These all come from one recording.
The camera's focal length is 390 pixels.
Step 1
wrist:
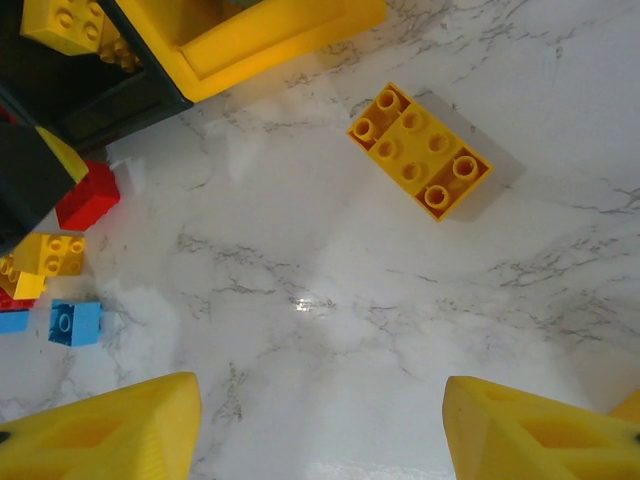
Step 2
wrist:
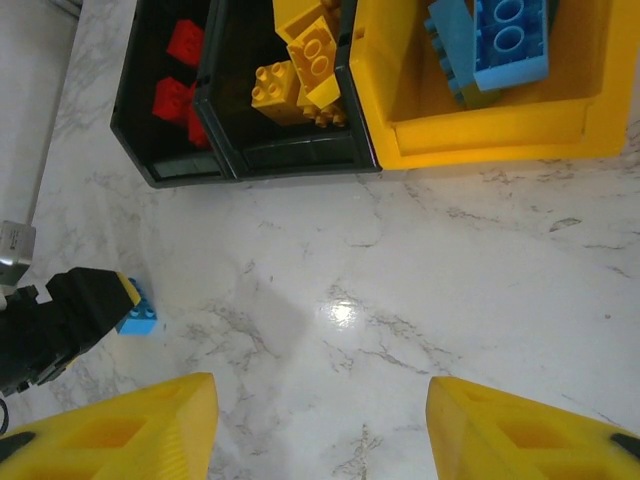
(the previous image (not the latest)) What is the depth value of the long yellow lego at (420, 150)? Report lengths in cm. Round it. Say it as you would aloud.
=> Seventeen centimetres
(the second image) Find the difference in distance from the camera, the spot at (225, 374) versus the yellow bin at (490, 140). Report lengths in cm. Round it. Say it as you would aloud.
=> Twelve centimetres
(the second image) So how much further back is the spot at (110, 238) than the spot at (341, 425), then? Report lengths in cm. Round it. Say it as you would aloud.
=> Twenty centimetres
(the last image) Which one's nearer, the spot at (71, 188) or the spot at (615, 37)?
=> The spot at (615, 37)
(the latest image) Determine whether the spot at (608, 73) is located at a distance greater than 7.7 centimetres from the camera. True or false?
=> True
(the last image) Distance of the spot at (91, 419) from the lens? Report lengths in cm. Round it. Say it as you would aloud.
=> Seven centimetres
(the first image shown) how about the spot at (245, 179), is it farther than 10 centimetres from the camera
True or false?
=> True
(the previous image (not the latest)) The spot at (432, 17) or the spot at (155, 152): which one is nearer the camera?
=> The spot at (432, 17)
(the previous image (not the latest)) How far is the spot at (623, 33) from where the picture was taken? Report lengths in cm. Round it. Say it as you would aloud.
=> Sixteen centimetres
